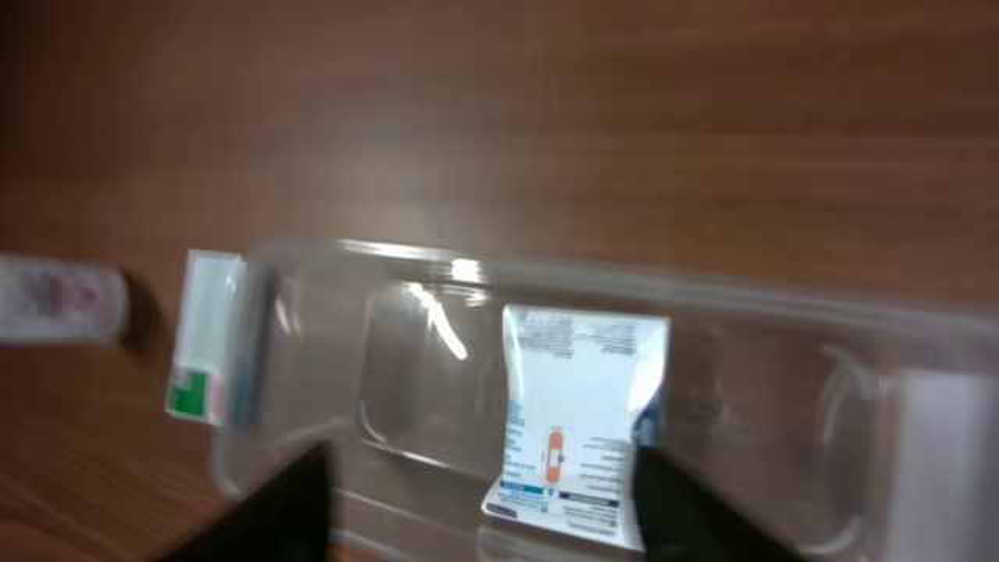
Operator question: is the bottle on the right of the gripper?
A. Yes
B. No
B

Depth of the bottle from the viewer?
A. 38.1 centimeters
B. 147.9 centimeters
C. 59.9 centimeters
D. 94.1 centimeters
A

